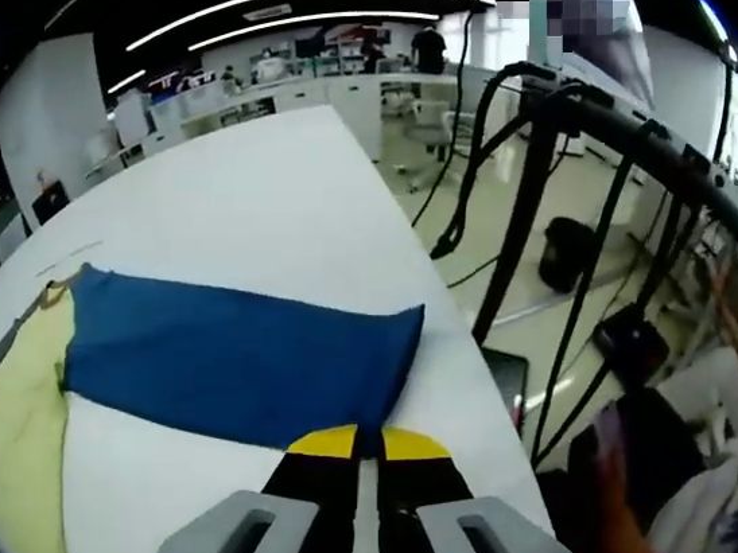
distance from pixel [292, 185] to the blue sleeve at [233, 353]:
10.1 inches
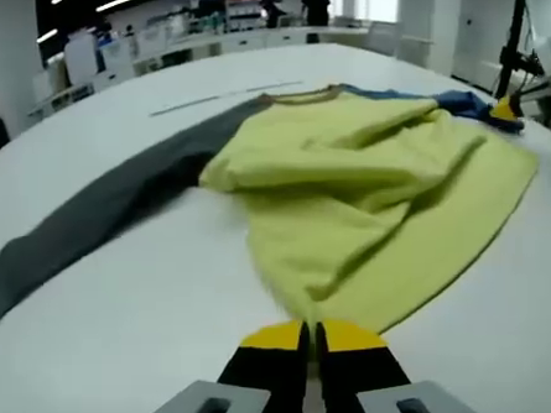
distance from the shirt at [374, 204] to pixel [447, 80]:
23.5 inches
